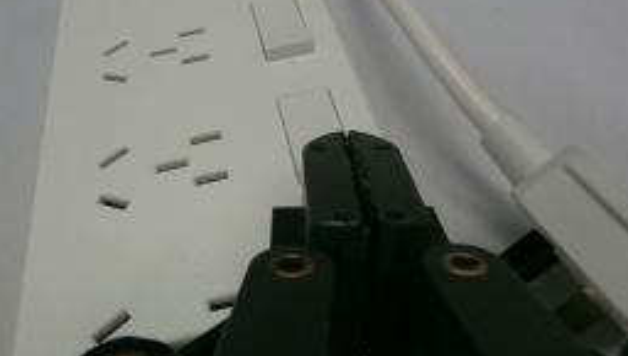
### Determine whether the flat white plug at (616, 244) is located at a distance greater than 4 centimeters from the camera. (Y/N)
Y

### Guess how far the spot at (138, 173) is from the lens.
12.4 centimeters

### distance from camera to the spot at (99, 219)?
11.7 centimeters

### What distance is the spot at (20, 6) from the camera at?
21.5 centimeters

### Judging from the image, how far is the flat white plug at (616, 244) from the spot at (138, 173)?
9.9 centimeters

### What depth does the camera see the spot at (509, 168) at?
12.0 centimeters

